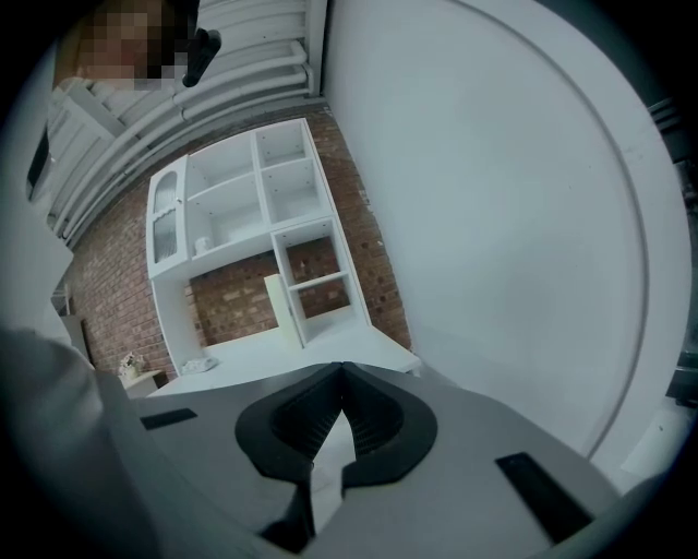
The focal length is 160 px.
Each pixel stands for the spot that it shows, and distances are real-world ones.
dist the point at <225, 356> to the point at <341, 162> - 1353 mm
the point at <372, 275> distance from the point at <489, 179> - 742 mm
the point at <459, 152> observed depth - 336 mm
